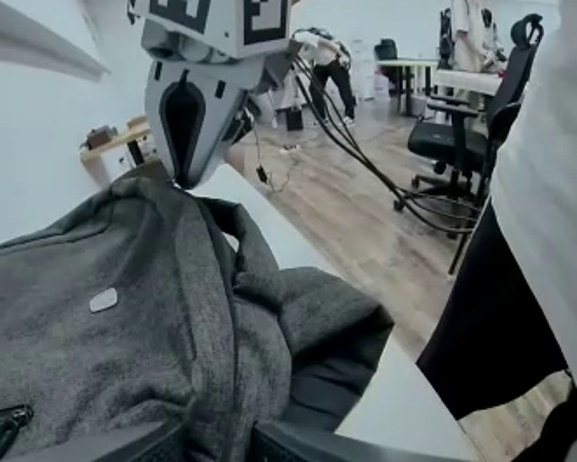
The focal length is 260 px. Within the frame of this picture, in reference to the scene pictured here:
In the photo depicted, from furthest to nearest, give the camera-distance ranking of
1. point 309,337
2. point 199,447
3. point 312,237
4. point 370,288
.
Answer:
1. point 312,237
2. point 370,288
3. point 309,337
4. point 199,447

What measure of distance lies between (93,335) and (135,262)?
0.066 meters

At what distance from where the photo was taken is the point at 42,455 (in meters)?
0.030

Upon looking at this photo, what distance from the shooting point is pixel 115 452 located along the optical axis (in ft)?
0.142

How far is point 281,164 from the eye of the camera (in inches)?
103.21

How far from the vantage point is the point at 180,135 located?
8.92 inches

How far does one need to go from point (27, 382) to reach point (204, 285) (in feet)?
0.424

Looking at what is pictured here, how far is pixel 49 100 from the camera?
1079mm

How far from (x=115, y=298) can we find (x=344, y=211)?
171.2 centimetres

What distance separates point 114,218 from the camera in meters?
0.224

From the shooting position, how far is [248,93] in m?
0.193

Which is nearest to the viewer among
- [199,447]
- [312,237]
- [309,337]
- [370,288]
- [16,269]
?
[199,447]

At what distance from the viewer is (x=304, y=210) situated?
73.04 inches

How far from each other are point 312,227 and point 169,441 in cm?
161.6

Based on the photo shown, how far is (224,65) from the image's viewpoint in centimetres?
18.1

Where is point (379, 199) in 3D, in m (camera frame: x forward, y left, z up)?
(1.881, -0.620, 0.223)

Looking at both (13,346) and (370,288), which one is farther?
(370,288)

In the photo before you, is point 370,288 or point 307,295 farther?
point 370,288

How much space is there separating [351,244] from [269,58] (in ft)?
4.499

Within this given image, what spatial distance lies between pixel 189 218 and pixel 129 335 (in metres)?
0.082

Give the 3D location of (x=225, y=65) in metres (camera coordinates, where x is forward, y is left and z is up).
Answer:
(0.180, 0.039, 0.121)

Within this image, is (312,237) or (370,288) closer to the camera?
(370,288)

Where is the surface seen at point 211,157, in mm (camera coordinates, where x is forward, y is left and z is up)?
(220, 62, 64)
